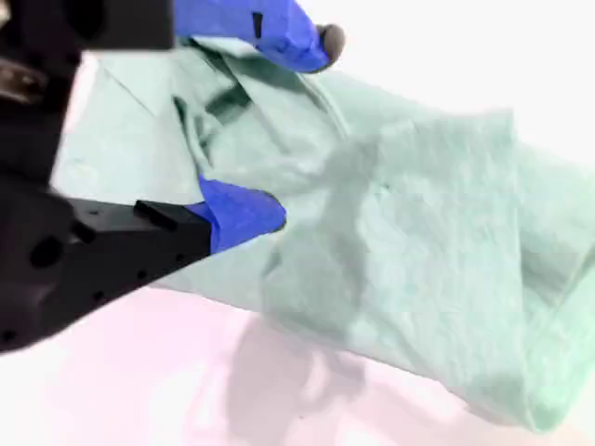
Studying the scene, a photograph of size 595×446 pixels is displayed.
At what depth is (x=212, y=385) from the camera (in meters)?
0.212

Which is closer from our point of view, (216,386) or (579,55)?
(579,55)

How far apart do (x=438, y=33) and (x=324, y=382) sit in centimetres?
17.3

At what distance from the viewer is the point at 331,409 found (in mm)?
175

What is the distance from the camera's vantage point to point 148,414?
234 millimetres

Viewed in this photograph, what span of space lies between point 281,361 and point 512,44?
0.179 m

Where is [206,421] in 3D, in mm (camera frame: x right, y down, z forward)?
(-57, 117, 210)

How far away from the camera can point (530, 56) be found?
153mm

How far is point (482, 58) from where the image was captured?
162mm

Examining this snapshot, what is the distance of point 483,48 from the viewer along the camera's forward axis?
0.533ft

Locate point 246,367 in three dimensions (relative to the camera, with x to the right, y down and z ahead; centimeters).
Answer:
(-3.6, 8.4, 20.2)

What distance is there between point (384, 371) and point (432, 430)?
2.7cm

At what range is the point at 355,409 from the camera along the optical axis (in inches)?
6.67

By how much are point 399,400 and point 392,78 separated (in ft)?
0.491

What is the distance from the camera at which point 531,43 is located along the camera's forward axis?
153 millimetres

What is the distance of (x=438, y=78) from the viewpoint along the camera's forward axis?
0.559 feet

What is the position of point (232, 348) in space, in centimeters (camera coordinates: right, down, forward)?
(-4.4, 7.6, 20.8)

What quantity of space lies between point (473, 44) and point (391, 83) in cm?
3.5
